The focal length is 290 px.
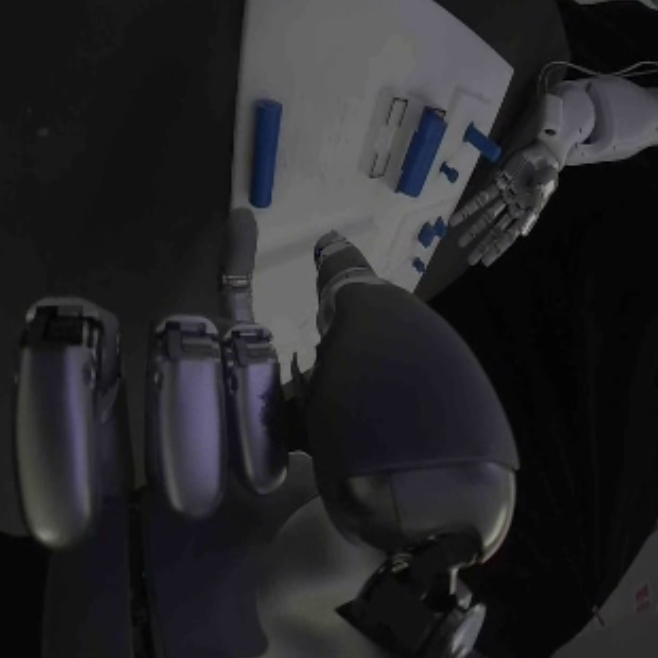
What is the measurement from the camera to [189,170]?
129 millimetres

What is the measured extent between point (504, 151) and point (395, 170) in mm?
377

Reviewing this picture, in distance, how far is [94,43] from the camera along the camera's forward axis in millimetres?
60

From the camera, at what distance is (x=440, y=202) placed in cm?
36.9

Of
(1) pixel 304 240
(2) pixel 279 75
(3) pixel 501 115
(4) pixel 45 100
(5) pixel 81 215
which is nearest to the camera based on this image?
(4) pixel 45 100

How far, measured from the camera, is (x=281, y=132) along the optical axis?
5.97 inches

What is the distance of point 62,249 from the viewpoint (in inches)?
3.94

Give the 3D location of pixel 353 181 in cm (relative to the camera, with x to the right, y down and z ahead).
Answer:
(2.2, -9.6, 22.3)

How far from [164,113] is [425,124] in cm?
19.1

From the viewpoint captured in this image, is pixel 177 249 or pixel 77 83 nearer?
pixel 77 83

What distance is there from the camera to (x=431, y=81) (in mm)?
209

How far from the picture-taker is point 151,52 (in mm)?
79

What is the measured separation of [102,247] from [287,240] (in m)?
0.130

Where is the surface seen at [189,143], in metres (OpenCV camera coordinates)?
(-0.068, -0.074, 0.119)

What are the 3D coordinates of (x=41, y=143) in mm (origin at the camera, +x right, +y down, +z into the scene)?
(-115, -58, 66)

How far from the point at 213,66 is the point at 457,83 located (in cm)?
24.9

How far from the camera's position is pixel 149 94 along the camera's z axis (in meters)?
0.089

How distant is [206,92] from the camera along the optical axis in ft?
0.353

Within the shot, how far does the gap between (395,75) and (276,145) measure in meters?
0.117

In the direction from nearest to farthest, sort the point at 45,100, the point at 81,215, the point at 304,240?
the point at 45,100
the point at 81,215
the point at 304,240

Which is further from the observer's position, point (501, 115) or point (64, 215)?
point (501, 115)

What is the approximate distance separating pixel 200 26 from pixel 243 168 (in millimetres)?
72

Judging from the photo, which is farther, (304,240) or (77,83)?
(304,240)
